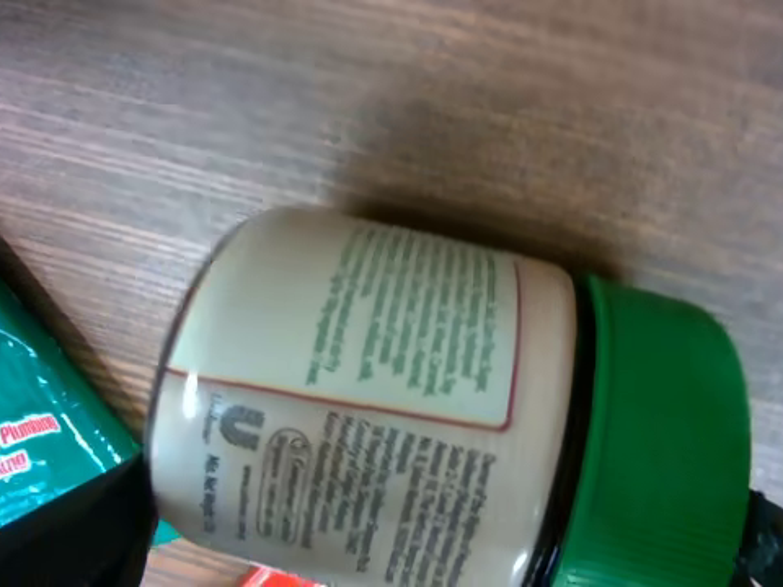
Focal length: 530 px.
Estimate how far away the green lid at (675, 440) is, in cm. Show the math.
Physical size ≈ 2.4 cm
Edges: (589, 432), (750, 448)
Size in pixels = √((750 - 589)² + (448 - 432)²) = 162 px
Depth = focal length · physical size / size in pixels = 530 · 2.4 / 162 = 7.9 cm
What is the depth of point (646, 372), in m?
0.079
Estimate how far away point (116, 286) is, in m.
0.148
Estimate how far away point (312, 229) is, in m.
0.091
